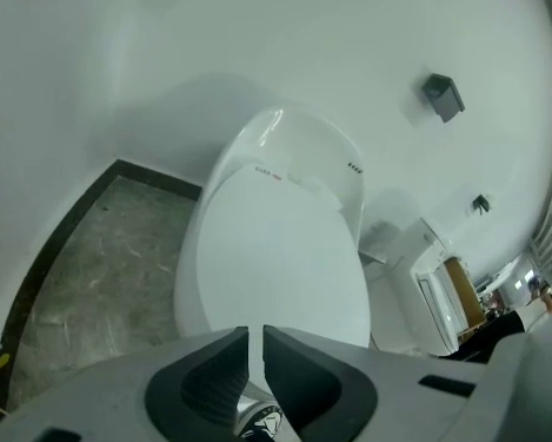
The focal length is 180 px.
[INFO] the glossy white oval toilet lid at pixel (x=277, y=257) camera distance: 276 millimetres
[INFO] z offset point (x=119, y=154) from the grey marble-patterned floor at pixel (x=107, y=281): 220 millimetres
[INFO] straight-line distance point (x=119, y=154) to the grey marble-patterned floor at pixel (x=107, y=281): 580 millimetres
